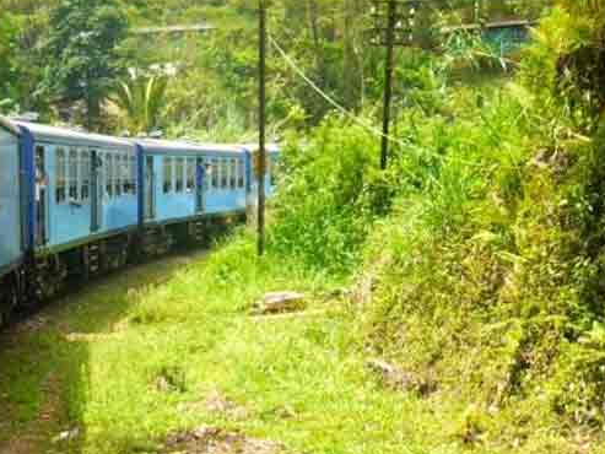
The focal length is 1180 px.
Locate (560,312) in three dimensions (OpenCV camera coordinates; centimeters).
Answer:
(174, 57, 788)

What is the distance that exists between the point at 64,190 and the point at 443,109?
5392 mm

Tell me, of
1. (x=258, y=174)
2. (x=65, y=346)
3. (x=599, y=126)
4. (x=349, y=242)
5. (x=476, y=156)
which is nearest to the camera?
(x=599, y=126)

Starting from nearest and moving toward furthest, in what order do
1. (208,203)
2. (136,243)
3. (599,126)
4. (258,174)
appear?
(599,126) → (258,174) → (136,243) → (208,203)

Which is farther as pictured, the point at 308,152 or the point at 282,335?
the point at 308,152

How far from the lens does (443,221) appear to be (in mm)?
10730

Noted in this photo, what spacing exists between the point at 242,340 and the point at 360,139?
240 inches

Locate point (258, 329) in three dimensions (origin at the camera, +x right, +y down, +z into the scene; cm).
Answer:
(-47, 109, 1248)

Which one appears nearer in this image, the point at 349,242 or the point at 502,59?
the point at 502,59

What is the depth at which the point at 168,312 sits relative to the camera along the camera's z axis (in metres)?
14.7

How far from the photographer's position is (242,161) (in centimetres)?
3106

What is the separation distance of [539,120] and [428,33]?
22.3 metres

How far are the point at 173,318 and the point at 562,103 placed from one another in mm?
6338

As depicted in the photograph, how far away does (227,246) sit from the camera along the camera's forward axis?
20.5 m

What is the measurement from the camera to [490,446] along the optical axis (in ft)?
24.8

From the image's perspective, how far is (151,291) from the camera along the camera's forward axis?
57.0ft

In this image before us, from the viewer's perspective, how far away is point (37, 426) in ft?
30.1

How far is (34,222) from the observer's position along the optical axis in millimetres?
14966

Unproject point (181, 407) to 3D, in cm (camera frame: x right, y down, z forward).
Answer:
(-95, 141, 920)

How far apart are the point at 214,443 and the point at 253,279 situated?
8.90 meters

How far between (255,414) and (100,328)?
18.9 feet

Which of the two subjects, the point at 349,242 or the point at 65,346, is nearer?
the point at 65,346

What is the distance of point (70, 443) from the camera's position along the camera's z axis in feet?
28.0
